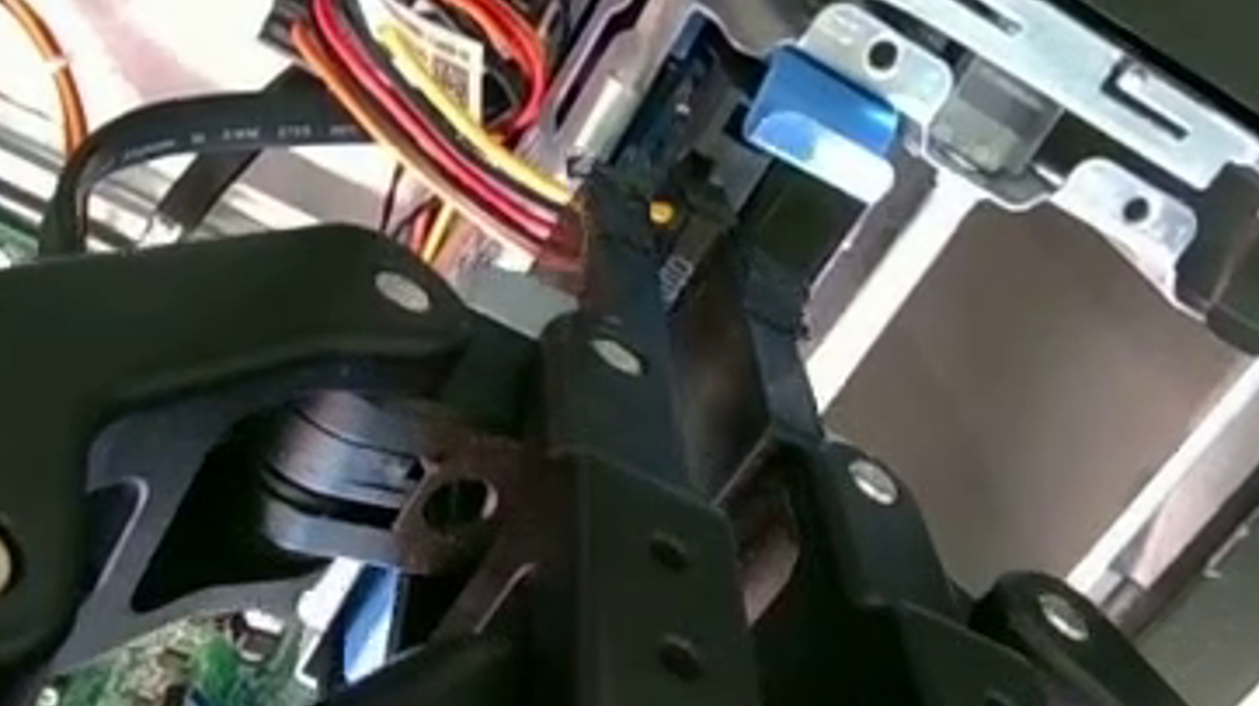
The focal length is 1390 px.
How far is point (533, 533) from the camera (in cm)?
9.6
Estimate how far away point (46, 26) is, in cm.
28.1
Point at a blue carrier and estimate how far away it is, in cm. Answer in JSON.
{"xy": [822, 119], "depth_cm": 14.7}
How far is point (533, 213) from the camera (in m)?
0.156
